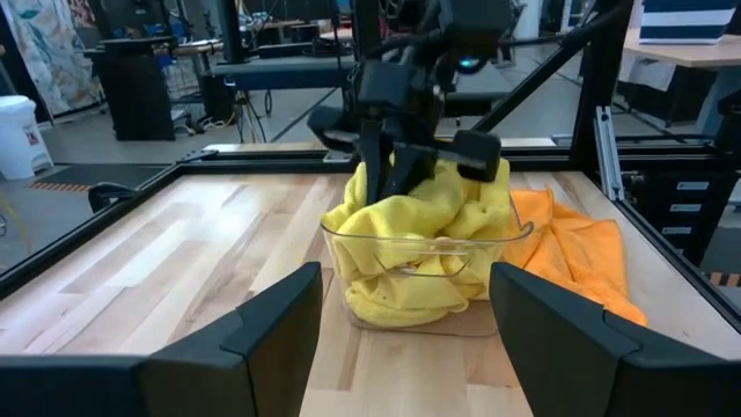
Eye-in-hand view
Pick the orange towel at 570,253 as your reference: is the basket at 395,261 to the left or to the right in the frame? Left.
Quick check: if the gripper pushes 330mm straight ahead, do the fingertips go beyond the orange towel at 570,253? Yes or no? Yes.
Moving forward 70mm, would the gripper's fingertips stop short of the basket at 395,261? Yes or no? Yes.
